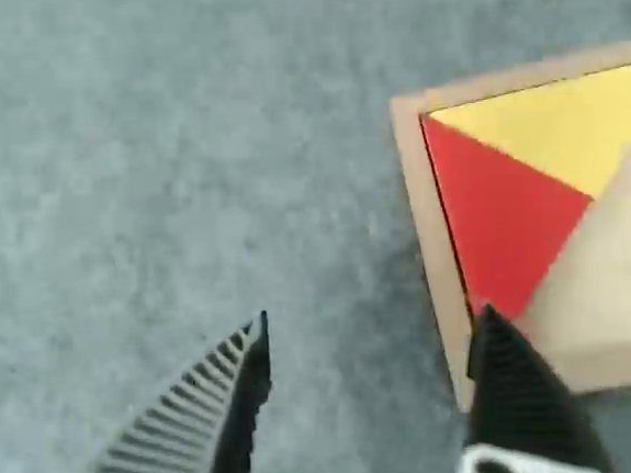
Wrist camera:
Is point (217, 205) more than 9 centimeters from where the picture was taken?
Yes
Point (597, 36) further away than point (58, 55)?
No
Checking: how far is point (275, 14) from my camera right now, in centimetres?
21.9
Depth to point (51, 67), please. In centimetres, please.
23.4
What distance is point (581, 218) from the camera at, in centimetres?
16.4
